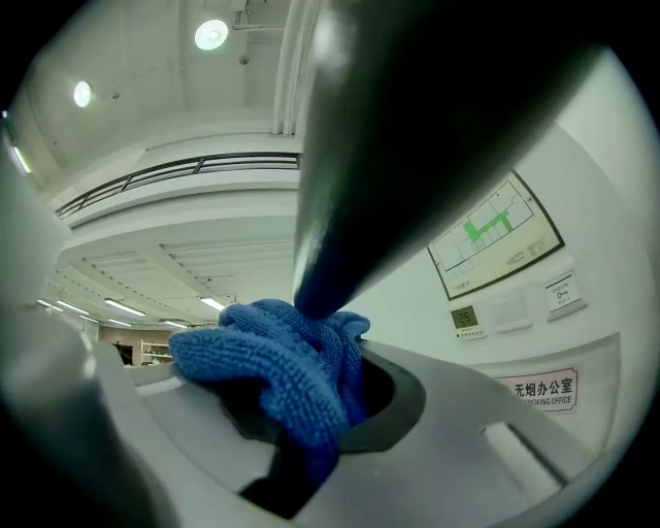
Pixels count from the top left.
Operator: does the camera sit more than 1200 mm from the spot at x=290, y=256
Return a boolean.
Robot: true
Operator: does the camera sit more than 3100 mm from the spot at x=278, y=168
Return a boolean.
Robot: false
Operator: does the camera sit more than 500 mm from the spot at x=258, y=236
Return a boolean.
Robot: true
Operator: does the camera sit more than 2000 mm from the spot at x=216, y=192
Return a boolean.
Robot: false
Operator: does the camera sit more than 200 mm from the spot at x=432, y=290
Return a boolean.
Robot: true
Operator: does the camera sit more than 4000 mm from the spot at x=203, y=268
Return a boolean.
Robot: false
